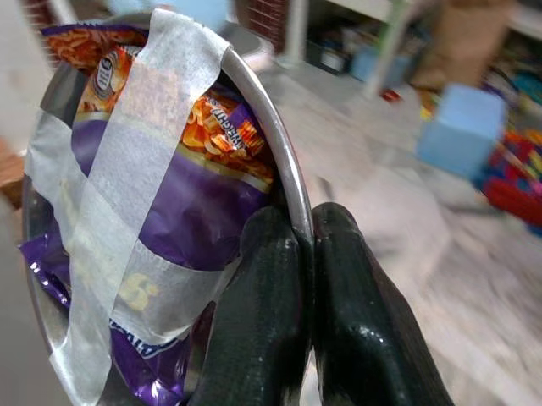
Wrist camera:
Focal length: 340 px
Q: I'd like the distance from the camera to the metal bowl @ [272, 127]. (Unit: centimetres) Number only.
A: 9.1
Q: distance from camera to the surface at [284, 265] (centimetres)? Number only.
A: 6.7
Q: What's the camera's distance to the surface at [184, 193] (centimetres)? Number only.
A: 10.5
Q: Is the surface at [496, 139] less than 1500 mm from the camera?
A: yes
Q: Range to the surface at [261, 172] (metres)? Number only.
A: 0.102
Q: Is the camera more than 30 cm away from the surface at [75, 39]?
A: no
